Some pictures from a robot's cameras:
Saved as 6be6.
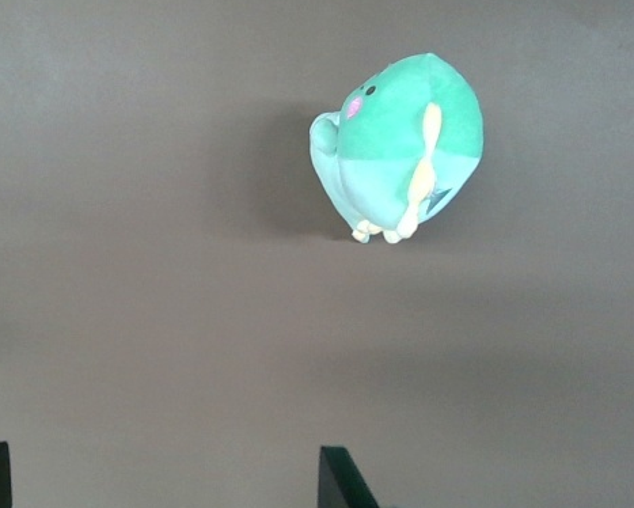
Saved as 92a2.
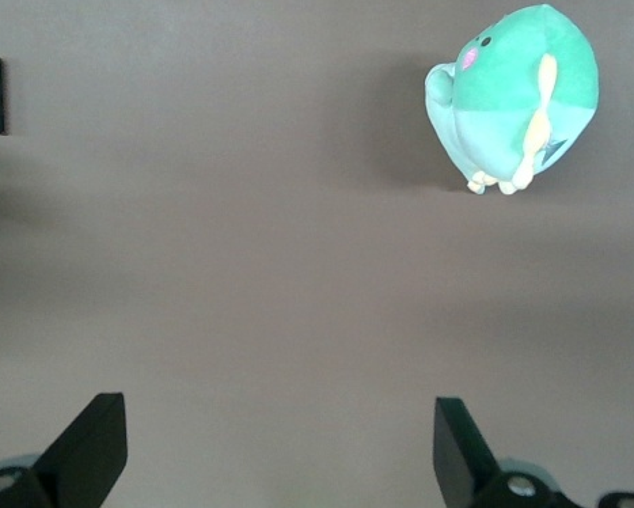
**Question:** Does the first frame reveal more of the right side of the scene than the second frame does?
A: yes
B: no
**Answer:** A

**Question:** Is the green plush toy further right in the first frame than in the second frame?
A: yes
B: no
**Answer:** B

